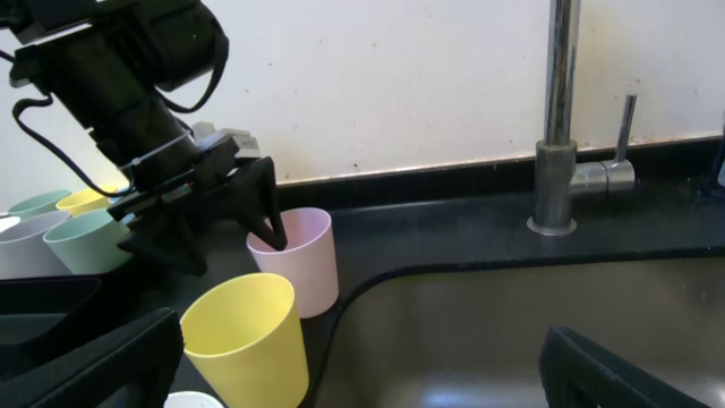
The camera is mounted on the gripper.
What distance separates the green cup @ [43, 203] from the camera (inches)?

21.2 inches

